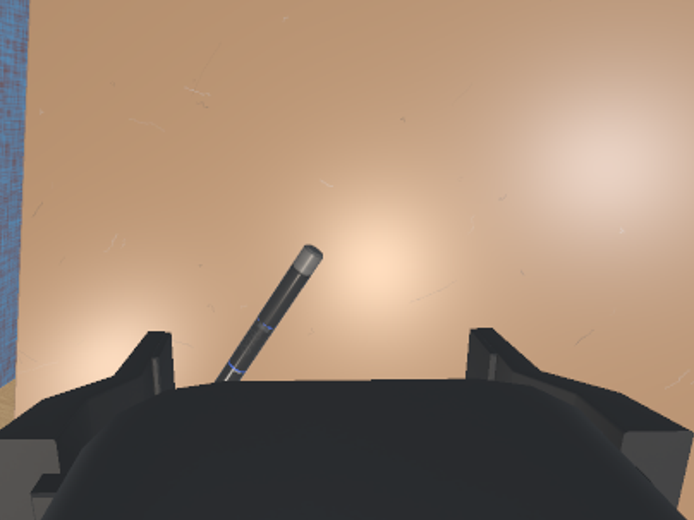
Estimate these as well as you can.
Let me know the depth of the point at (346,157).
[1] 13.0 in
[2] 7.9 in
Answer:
2
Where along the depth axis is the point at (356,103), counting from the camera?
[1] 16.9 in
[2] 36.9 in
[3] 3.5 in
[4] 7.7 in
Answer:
4
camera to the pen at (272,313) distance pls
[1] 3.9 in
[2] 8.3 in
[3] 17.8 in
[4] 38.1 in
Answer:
2
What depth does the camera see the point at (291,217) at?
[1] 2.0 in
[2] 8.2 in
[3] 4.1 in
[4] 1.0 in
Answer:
2
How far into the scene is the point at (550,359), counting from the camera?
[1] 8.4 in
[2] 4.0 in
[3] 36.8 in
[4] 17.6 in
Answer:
1
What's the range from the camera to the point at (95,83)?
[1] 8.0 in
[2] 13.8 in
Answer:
1
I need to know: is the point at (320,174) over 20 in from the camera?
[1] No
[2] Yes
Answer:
1
